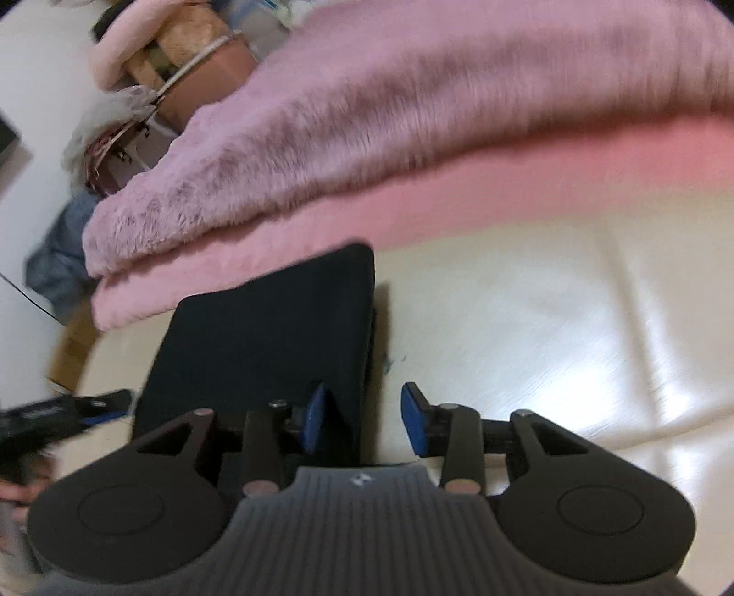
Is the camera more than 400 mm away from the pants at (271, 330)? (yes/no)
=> No.
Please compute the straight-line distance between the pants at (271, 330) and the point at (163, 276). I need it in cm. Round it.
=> Somewhere around 30 cm.
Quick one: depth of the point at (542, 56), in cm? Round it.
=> 17 cm, roughly.
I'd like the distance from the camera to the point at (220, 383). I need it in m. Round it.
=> The depth is 0.20 m.
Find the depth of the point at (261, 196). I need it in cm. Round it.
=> The point at (261, 196) sits about 31 cm away.
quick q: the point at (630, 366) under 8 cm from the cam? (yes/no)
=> No.
